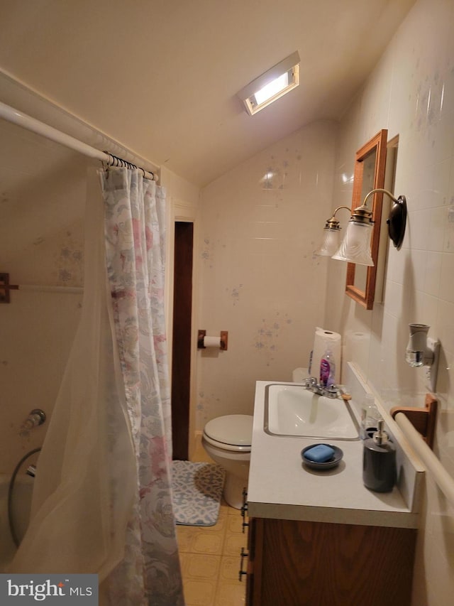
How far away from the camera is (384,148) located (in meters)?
1.46

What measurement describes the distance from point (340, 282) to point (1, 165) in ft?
5.55

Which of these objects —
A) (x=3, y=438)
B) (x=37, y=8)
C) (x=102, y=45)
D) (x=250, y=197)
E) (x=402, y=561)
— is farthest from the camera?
(x=250, y=197)

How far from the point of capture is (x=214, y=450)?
7.22ft

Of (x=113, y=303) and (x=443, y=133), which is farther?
(x=113, y=303)

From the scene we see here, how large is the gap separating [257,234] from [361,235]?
1.49 meters

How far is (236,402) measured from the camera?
2.86 meters

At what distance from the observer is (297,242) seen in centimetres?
267

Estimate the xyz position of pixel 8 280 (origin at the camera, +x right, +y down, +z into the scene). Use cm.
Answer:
(-93, -9, 173)

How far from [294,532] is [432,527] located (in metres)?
0.35

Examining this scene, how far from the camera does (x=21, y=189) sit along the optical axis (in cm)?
164

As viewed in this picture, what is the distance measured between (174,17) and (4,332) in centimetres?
143

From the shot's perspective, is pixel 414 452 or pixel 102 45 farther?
pixel 414 452

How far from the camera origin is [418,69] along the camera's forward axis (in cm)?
120

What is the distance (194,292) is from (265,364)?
705 mm

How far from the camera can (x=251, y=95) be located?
1497 mm

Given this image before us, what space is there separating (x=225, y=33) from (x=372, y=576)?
150cm

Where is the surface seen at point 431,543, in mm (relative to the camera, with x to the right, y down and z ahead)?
(487, 573, 968)

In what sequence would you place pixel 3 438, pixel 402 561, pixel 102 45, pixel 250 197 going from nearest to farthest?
1. pixel 102 45
2. pixel 402 561
3. pixel 3 438
4. pixel 250 197

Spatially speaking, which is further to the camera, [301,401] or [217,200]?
[217,200]

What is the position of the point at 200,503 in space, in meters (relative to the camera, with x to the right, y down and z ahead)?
(-0.15, 1.15, 2.33)

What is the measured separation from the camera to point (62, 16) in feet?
2.42

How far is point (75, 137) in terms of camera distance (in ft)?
3.64
